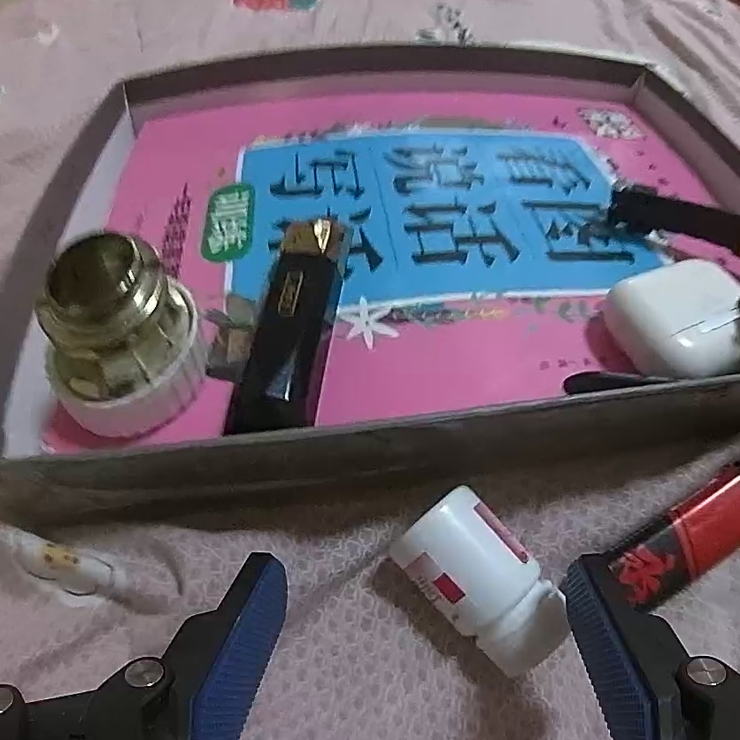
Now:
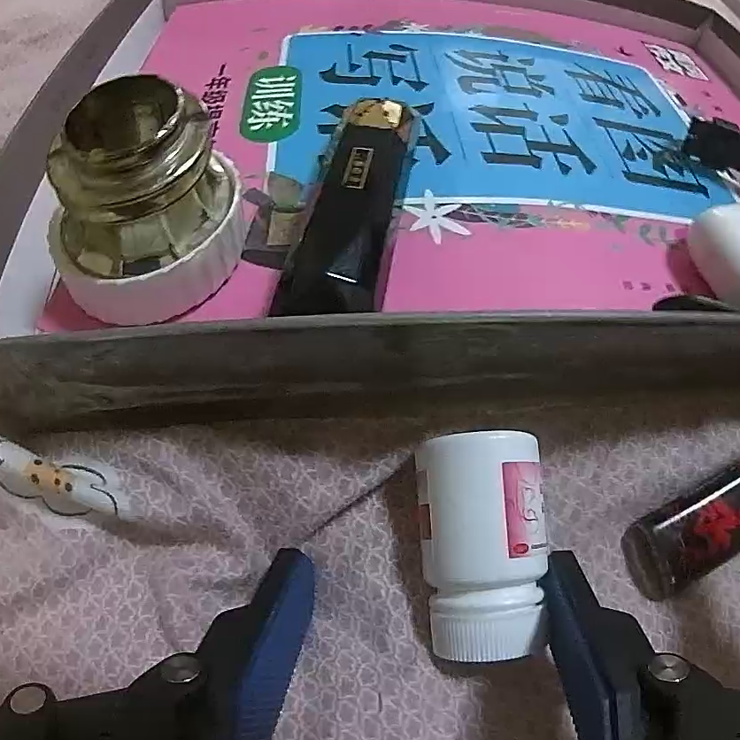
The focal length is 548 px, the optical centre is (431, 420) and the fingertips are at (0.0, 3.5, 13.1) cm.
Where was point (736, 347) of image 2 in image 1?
[657, 407]
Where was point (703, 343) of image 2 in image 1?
[621, 409]
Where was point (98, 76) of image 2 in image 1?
[77, 205]
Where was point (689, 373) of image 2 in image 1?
[613, 436]
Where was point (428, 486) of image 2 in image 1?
[369, 559]
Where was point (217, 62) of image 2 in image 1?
[181, 181]
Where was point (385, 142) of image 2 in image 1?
[315, 266]
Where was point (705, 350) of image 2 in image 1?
[625, 415]
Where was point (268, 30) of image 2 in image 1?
[226, 144]
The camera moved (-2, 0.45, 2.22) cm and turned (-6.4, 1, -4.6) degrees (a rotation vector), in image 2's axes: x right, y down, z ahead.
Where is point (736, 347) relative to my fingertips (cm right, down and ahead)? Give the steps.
In image 1: (657, 407)
Lens distortion: too large to triangulate
Depth by eye ≈ 11.5 cm
Right of the camera ≈ 7.3 cm
Down from the camera ≈ -1.7 cm
Offset = (right, down, depth) - fingertips = (7.3, -1.7, 11.5) - (0.0, 3.5, 13.1) = (7.3, -5.2, -1.6) cm
Between the fingers? no
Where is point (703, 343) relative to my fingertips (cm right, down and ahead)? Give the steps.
In image 1: (621, 409)
Lens distortion: too large to triangulate
Depth by eye ≈ 11.1 cm
Right of the camera ≈ 6.1 cm
Down from the camera ≈ -1.7 cm
Offset = (right, down, depth) - fingertips = (6.1, -1.7, 11.1) - (0.0, 3.5, 13.1) = (6.1, -5.2, -2.0) cm
Between the fingers? no
